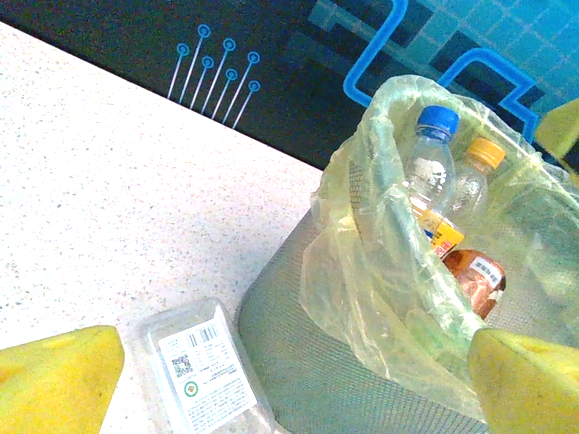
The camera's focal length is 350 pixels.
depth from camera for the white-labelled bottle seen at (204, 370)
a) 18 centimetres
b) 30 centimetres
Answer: b
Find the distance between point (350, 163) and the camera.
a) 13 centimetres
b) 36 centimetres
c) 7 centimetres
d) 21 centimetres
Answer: d
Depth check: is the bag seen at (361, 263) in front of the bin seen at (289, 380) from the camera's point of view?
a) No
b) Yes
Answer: b
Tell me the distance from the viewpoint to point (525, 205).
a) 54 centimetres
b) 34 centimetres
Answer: b
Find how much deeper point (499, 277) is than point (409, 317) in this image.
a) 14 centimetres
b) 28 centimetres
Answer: a
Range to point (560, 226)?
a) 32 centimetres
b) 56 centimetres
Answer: a
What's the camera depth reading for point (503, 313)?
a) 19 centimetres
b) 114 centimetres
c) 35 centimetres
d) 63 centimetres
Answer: c
